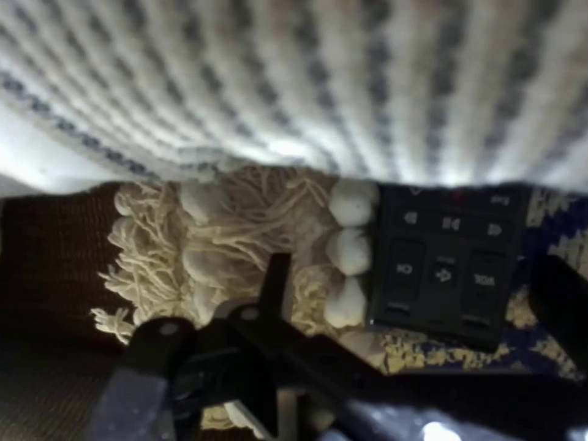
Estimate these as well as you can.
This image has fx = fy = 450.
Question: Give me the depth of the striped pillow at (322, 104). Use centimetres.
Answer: Somewhere near 5.6 cm.

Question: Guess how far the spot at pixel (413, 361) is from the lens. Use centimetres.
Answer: 17.8 cm or so.

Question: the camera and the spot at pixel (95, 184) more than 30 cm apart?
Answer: nope

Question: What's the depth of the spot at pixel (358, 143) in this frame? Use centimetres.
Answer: Maybe 6.3 cm.

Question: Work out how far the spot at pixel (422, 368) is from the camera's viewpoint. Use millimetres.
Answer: Maybe 179 mm.

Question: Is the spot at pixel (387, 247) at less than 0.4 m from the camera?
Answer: yep

